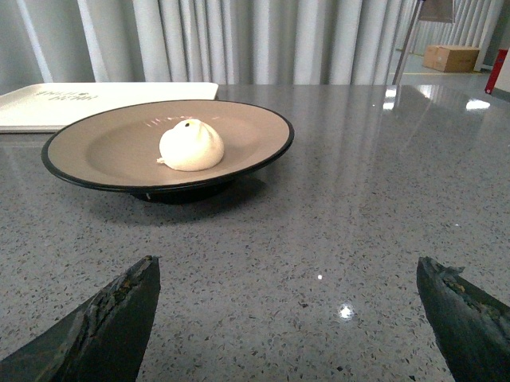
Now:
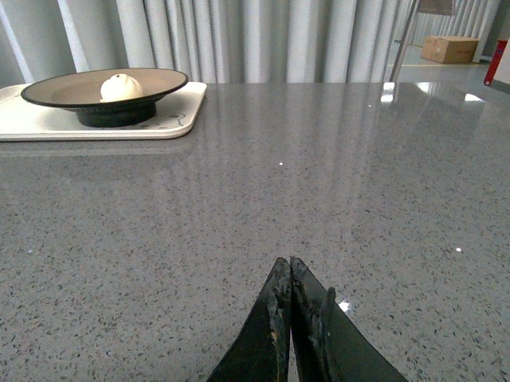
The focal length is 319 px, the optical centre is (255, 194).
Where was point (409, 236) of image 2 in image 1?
[412, 214]
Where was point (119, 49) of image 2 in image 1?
[135, 51]
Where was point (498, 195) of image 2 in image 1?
[494, 182]
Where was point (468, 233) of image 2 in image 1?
[466, 212]
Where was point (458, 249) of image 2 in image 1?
[457, 224]
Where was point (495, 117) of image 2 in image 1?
[493, 116]
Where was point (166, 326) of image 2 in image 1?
[198, 280]
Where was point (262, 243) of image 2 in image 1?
[279, 217]
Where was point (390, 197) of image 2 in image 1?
[394, 182]
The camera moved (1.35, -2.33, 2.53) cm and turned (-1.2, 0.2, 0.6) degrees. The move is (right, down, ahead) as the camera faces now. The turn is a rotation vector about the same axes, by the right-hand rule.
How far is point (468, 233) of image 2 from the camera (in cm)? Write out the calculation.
Match in image 1: (466, 212)
Lens distortion: small
Without the rotation = (466, 212) rotated by (1.2, -0.2, -0.6) degrees = (464, 203)
Shift in y = 203 - 233 = -30 px
Pixels from centre = 203 - 194 = 9 px
Depth = (focal length × move down - pixels from centre × move ahead) / shift = (319 × (-2.33) - 9 × 2.53) / (-30) = (-743.27 - 22.77) / (-30) = -766.04 / (-30) = 25.5 cm
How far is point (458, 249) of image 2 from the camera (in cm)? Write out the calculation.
Match in image 1: (457, 224)
Lens distortion: small
Without the rotation = (457, 224) rotated by (1.2, -0.2, -0.6) degrees = (455, 215)
Shift in y = 215 - 249 = -34 px
Pixels from centre = 215 - 194 = 21 px
Depth = (focal length × move down - pixels from centre × move ahead) / shift = (319 × (-2.33) - 21 × 2.53) / (-34) = (-743.27 - 53.13) / (-34) = -796.4 / (-34) = 23.4 cm
